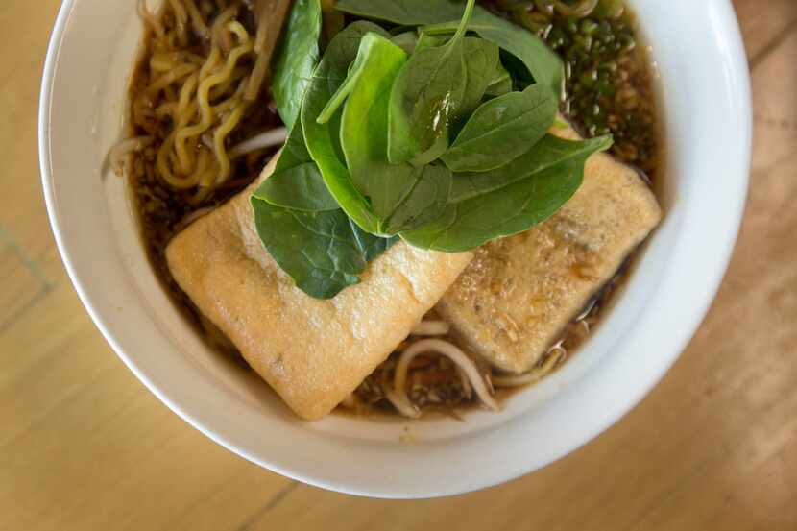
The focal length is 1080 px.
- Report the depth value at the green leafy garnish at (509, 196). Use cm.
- Approx. 26.6 centimeters.
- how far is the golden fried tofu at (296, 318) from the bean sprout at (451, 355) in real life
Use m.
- Approx. 0.050 meters.
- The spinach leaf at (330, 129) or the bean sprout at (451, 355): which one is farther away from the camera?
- The bean sprout.
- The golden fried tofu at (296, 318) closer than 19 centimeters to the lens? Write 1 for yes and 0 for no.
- 0
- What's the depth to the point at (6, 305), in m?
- Approx. 0.308 meters.
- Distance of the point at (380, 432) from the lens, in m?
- Approx. 0.297 meters.
